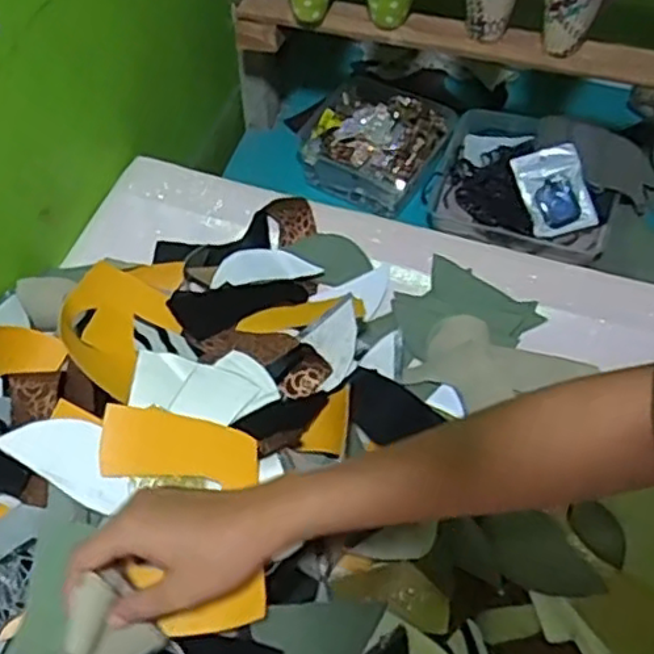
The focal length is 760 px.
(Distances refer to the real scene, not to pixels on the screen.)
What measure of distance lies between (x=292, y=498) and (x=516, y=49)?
532 mm

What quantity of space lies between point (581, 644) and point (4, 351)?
1.557 feet

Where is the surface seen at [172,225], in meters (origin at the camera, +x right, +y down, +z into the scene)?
(-0.161, -0.106, 0.769)

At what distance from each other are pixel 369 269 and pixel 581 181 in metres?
0.276

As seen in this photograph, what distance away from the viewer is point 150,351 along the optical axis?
1.908 feet

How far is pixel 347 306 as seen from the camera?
629 millimetres

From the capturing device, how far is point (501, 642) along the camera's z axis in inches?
22.88

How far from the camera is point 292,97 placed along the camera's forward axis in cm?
107.9

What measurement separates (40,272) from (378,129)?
447mm

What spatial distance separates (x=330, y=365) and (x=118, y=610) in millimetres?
247

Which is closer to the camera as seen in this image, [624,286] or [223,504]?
[223,504]

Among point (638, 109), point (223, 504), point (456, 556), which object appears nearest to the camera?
point (223, 504)

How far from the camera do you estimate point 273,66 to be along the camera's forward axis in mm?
969

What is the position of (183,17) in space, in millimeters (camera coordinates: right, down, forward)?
(-173, -373, 880)

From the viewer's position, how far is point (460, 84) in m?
1.103

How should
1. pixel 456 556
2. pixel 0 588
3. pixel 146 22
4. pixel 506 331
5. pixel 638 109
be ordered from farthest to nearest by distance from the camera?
pixel 638 109
pixel 146 22
pixel 506 331
pixel 456 556
pixel 0 588

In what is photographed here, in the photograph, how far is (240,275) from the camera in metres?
0.693

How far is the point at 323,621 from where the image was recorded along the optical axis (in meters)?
0.559

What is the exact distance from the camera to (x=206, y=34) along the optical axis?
92.4 cm

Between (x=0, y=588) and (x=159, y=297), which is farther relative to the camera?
(x=159, y=297)

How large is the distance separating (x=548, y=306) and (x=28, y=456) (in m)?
0.472

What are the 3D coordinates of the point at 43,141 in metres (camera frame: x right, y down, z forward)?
(-0.263, -0.173, 0.670)

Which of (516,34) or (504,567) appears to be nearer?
(504,567)
